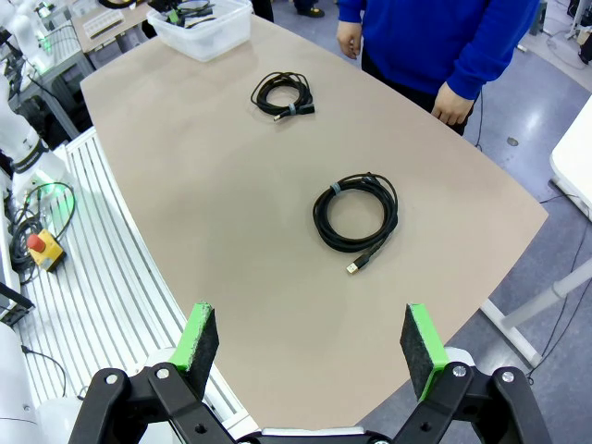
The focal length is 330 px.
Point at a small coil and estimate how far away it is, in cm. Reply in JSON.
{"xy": [294, 108], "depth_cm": 64.6}
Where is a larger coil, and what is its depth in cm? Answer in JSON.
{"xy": [319, 215], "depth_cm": 51.2}
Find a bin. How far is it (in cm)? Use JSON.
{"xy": [217, 35], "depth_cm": 74.6}
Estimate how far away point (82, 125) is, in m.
2.04
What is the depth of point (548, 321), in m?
1.18
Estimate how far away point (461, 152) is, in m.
0.58
